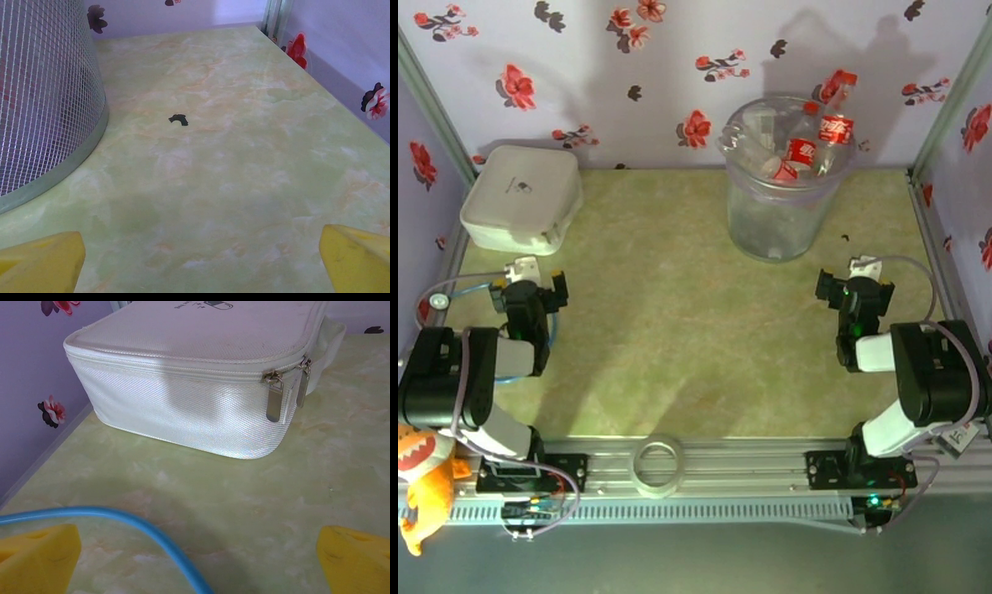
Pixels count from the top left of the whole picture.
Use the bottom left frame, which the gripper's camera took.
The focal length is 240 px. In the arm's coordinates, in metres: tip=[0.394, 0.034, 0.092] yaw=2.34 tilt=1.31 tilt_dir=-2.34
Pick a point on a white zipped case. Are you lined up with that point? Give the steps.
White zipped case: at (201, 392)
Where the gripper would land, going straight down: (211, 584)
Offset right in the image ≈ 0.001 m
Offset up in the image ≈ 0.106 m
Image right, in the arm's axes = (cos(yaw), sin(yaw)) = (cos(2.34), sin(2.34)) = (-0.696, 0.718)
Image up, in the arm's axes = (-sin(yaw), cos(yaw)) = (-0.718, -0.696)
Move = offset right * image right + offset up * image up = 0.001 * (-0.696, 0.718) + 0.106 * (-0.718, -0.696) = (-0.077, -0.073) m
Target = tip + move = (0.394, 0.034) + (-0.077, -0.073) = (0.317, -0.039) m
Distance to move = sqrt((-0.077)^2 + (-0.073)^2) = 0.106 m
Lined up (within 0.02 m)? 0.106 >= 0.02, so no
